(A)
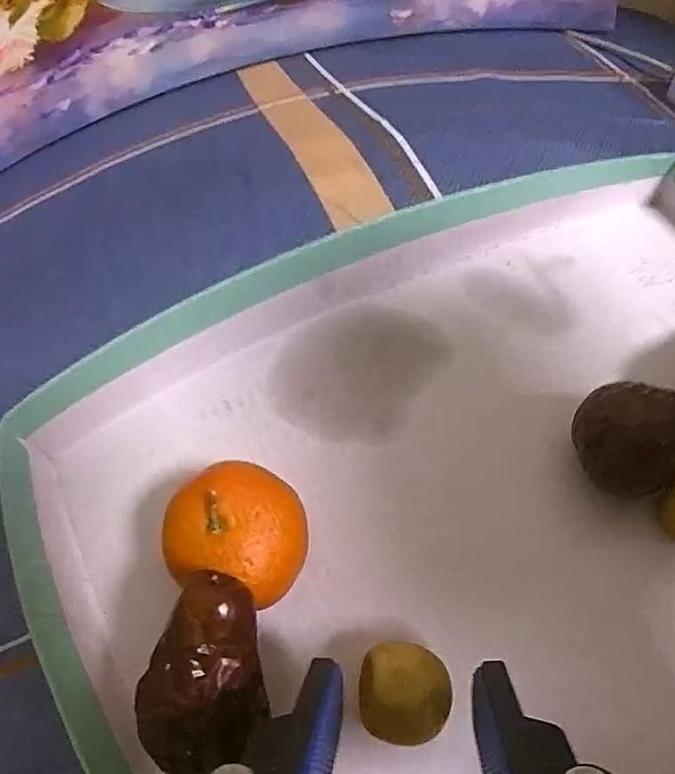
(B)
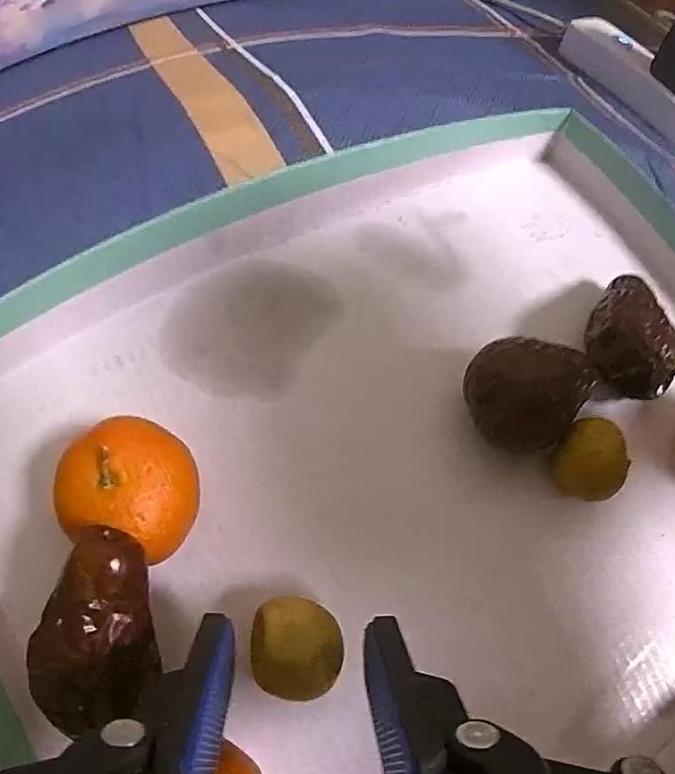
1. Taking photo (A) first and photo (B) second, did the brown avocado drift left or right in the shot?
Left.
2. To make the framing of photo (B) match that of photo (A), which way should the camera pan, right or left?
Left.
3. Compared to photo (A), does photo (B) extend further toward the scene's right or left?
Right.
